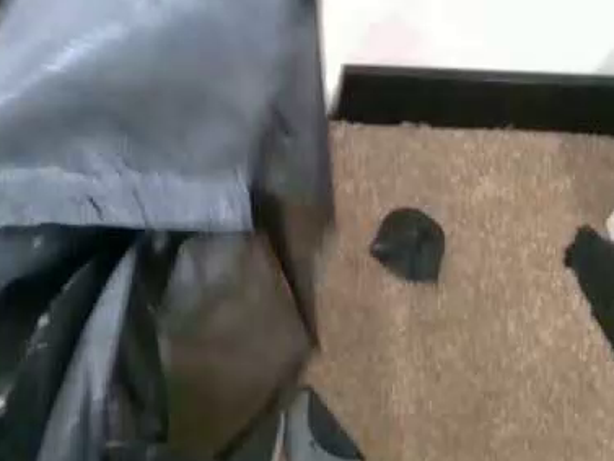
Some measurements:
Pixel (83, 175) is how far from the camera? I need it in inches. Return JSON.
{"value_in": 3.6}
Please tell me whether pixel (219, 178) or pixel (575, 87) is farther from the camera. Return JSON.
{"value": "pixel (575, 87)"}
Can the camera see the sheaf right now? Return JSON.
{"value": false}
